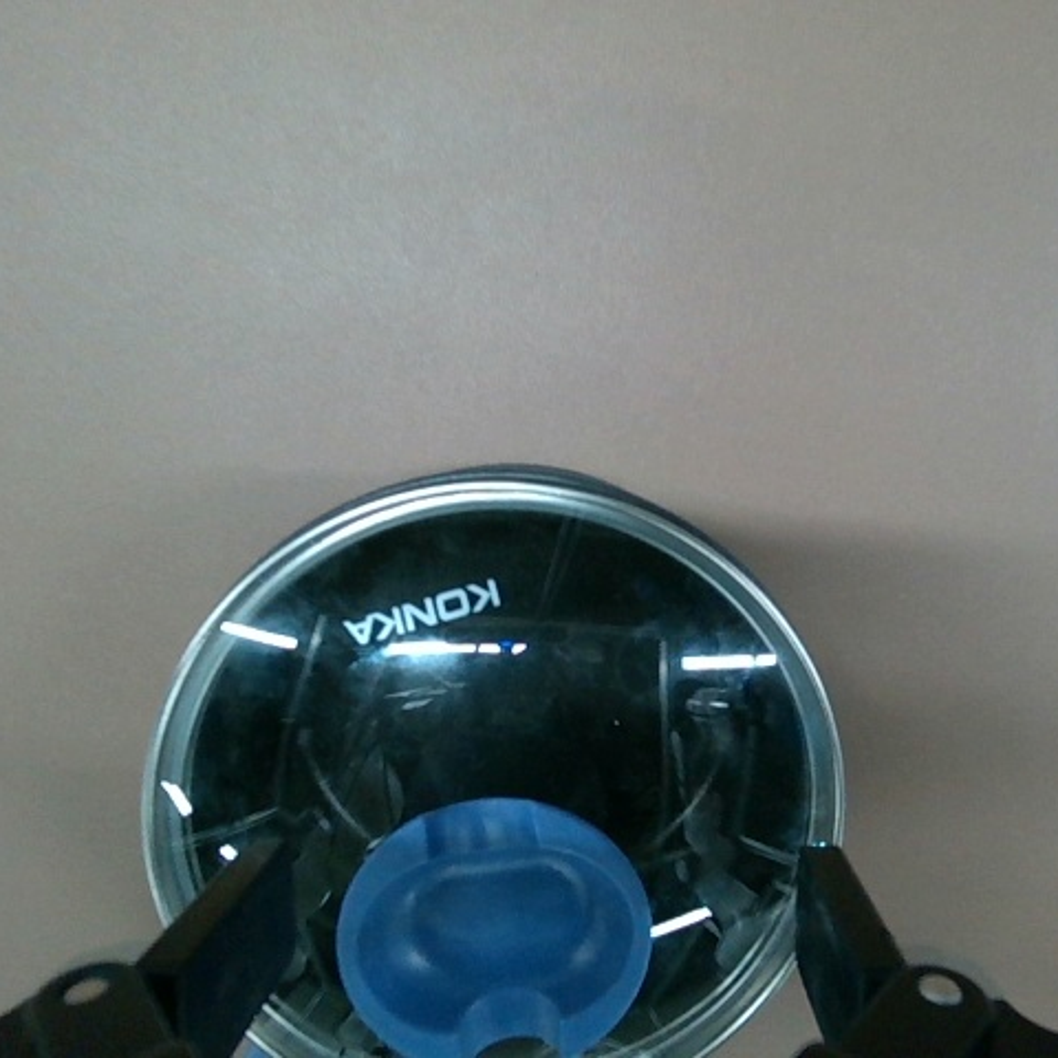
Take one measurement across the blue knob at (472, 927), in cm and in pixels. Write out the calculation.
Physical size ≈ 6.0 cm
Opposite edges: (338, 927), (651, 927)
Apparent size = 651 − 338 = 313 px
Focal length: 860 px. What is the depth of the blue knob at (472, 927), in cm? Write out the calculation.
Distance from the camera = focal length × physical size ÷ apparent size = 860 × 6.0 ÷ 313 = 16.5 cm
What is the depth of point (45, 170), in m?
0.26
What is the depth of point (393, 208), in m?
0.27
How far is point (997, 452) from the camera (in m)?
0.30
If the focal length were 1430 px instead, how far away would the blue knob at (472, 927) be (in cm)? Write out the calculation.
Distance from the camera = focal length × physical size ÷ apparent size = 1430 × 6.0 ÷ 313 = 27.4 cm
